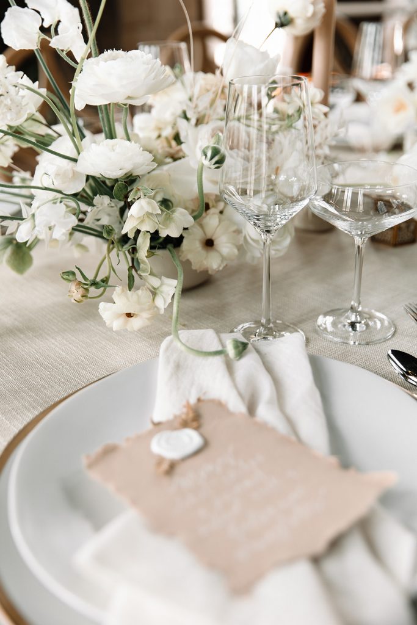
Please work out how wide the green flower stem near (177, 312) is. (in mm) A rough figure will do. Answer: 5
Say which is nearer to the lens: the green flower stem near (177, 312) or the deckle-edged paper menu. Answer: deckle-edged paper menu
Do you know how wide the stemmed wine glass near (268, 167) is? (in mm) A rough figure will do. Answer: 70
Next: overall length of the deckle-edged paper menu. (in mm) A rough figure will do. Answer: 157
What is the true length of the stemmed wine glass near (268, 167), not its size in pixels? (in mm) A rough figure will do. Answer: 198
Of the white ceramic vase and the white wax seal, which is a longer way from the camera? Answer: white ceramic vase
